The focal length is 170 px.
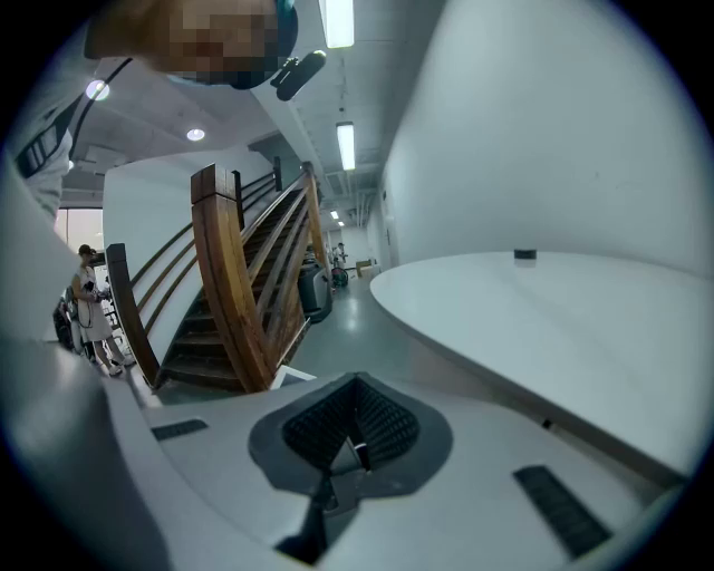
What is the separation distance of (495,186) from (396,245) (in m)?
2.204

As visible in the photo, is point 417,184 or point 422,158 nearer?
point 422,158

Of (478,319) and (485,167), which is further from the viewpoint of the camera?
(485,167)

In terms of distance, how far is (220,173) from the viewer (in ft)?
1.724

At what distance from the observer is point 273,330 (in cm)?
115.7

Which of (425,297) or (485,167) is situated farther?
(485,167)

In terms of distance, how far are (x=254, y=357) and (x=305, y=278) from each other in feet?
4.228

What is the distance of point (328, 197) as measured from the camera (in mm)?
3980

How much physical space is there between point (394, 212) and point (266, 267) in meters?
2.062

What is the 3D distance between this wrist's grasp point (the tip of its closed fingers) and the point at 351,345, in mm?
1446

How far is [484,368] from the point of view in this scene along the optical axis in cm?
6.1

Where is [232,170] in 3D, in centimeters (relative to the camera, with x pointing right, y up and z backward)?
(-232.0, 218.0, -225.8)

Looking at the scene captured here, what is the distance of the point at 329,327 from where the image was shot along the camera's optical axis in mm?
1898

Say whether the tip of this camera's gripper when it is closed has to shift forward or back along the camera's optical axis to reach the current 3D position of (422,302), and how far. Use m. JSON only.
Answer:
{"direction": "forward", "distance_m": 0.041}

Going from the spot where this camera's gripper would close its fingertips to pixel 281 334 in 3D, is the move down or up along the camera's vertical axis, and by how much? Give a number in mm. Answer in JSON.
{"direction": "down", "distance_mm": 314}

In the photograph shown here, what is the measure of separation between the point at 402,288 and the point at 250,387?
95.5 centimetres

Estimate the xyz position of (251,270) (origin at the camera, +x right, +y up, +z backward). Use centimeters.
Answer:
(-61.8, 10.6, -86.5)

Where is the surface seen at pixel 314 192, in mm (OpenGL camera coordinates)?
(-695, 1482, -2323)

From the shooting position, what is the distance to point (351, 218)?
5141 millimetres

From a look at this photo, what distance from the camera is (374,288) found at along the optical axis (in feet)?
0.727

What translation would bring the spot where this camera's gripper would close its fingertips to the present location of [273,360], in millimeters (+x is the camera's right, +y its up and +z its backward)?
(-473, -350, -736)

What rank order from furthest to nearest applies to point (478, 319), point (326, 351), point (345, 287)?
point (345, 287) > point (326, 351) > point (478, 319)

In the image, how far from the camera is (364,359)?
1259mm

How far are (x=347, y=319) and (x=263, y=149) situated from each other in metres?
5.162

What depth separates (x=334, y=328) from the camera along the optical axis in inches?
72.94

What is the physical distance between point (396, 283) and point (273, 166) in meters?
5.521

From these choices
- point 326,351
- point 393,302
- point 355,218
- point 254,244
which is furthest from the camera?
point 355,218
